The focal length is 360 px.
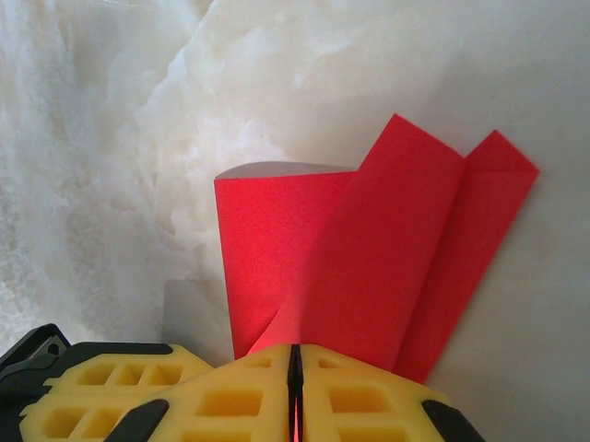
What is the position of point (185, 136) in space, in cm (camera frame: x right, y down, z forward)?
(-3.7, -3.0, 12.2)

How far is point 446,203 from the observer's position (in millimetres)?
70

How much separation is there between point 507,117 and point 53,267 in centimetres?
26.5

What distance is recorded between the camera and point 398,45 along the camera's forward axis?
7.3 cm

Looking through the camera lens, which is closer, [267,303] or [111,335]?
[267,303]

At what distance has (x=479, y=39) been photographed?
64 millimetres

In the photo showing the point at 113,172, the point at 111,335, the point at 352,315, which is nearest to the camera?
the point at 352,315

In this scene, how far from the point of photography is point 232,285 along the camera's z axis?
0.117 meters

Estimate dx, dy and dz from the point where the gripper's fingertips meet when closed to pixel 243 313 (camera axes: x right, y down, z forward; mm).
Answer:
(-17, -7, 21)

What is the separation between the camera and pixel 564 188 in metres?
0.061

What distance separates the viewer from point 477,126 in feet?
0.222

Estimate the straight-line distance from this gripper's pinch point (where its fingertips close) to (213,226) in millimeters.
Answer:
54

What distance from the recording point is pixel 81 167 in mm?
179

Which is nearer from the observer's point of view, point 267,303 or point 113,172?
point 267,303

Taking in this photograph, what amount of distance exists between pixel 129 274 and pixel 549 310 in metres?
0.163

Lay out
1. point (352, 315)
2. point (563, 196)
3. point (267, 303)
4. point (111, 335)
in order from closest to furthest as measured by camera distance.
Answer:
point (563, 196), point (352, 315), point (267, 303), point (111, 335)

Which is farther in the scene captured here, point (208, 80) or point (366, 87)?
point (208, 80)

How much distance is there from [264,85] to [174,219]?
0.065 m

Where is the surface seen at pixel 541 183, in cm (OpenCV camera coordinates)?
(4.3, -0.7, 6.3)

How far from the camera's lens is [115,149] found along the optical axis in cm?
15.4

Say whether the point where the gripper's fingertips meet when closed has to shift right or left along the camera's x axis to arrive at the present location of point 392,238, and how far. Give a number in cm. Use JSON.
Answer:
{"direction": "right", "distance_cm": 2.0}

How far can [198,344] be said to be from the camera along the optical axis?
5.68 inches

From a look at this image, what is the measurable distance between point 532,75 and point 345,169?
4.0 cm

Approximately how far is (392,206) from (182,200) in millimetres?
82

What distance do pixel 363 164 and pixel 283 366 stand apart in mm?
47

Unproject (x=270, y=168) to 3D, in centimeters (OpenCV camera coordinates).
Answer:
(-0.7, -1.6, 10.2)

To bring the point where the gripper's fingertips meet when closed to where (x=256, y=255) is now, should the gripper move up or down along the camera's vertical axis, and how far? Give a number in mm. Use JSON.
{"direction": "up", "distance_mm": 26}
